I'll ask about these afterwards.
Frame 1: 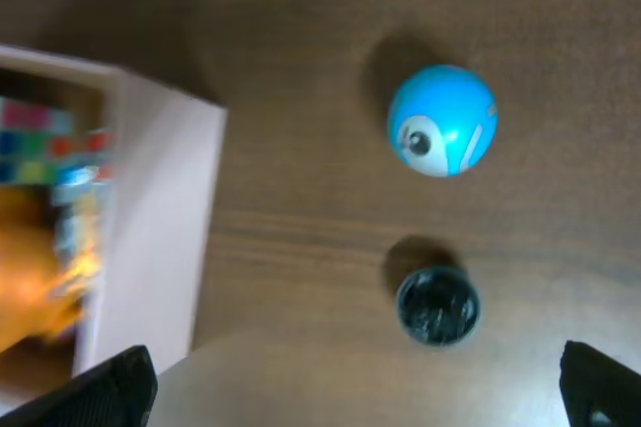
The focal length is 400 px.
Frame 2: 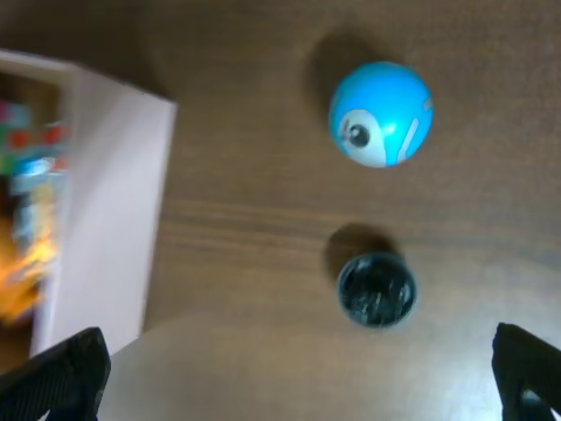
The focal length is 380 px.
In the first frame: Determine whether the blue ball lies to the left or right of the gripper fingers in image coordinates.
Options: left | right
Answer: right
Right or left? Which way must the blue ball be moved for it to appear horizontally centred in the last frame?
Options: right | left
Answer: left
